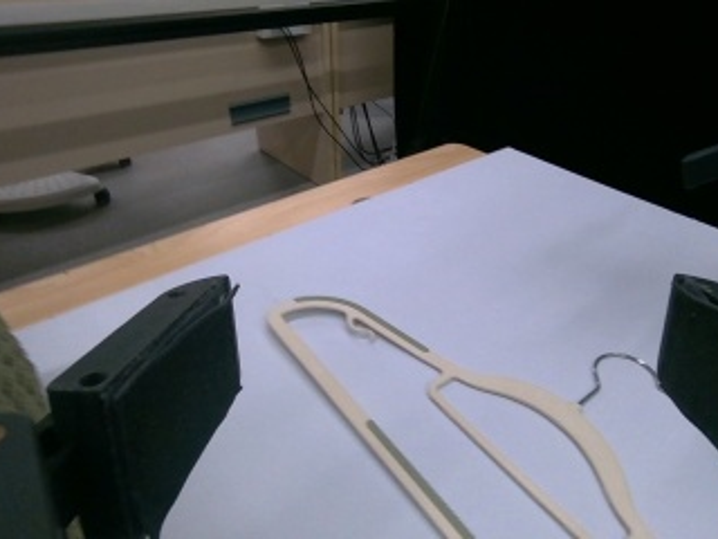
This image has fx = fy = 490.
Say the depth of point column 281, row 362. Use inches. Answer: 14.4 inches
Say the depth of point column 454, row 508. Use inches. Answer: 10.7 inches
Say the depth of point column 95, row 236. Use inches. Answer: 65.8 inches
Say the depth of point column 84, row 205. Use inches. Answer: 72.4 inches
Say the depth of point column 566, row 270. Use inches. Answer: 17.9 inches
